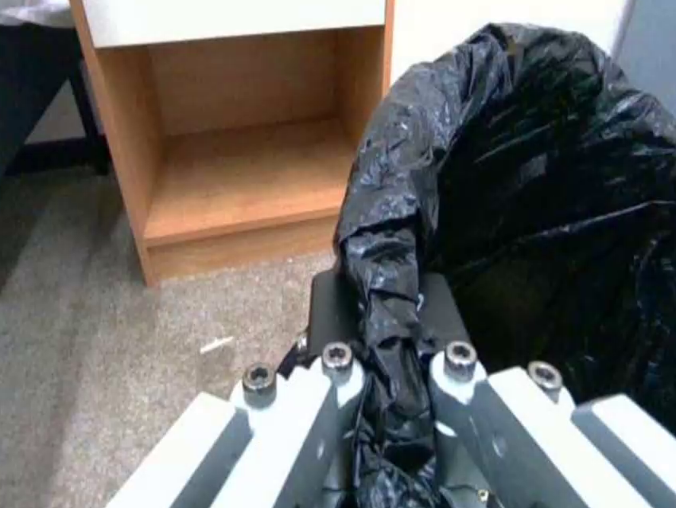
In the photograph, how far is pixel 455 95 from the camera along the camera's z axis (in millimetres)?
136

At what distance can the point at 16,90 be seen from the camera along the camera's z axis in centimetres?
46.9

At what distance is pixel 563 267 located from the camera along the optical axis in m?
0.20

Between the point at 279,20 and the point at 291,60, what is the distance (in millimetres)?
323

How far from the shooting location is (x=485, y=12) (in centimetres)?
93.9

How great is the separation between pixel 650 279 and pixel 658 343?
0.03m

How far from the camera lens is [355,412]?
0.295 feet

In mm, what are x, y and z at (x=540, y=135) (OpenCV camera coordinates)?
(89, -39, 170)

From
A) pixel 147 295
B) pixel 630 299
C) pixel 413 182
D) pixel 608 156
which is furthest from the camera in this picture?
pixel 147 295

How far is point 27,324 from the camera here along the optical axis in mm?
556

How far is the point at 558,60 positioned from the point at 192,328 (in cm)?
51.7

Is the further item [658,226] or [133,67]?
[133,67]

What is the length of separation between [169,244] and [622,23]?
3.924ft

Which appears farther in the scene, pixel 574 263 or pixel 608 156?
pixel 574 263

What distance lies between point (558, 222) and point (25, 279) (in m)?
0.75

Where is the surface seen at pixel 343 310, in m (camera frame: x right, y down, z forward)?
(0.002, 0.012, 0.109)

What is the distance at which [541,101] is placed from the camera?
16.0 cm

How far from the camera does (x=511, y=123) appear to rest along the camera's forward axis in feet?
0.53

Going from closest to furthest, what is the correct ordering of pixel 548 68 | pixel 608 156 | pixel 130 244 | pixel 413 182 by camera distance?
1. pixel 413 182
2. pixel 548 68
3. pixel 608 156
4. pixel 130 244

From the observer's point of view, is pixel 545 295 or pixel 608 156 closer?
pixel 608 156

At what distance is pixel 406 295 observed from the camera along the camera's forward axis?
0.10 m

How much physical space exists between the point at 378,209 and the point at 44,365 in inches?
22.92

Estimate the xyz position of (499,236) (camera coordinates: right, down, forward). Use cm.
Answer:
(8.2, -0.7, 19.6)
